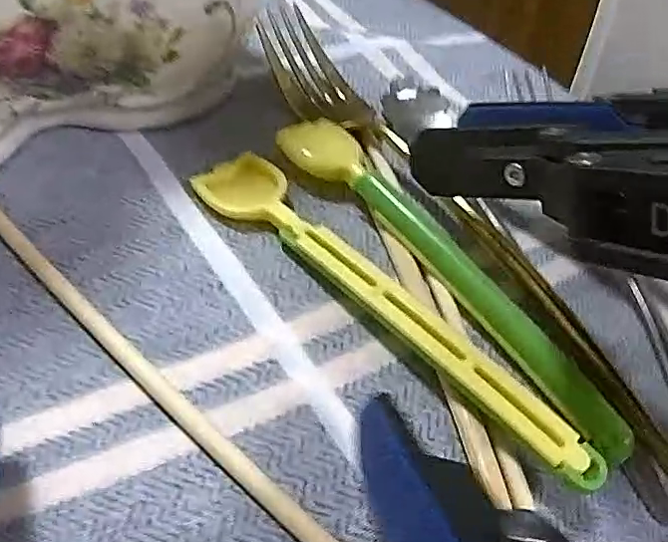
The z-distance from the camera to the loose chopstick near (210, 428) is 12.6cm.
Looking through the camera, the spot at (667, 324) is about 17.7cm away.
From where the picture was taken, the spot at (69, 84) is about 16.8cm away.
Looking at the spot at (373, 121) and the spot at (487, 48), the one further back is the spot at (487, 48).
Between the spot at (249, 158) and the spot at (650, 45), the more distant from the lens is the spot at (650, 45).
The spot at (247, 113) lies at a distance from the loose chopstick near (210, 428) of about 12.4cm.
The camera sees the spot at (247, 113) at a depth of 21.1cm.
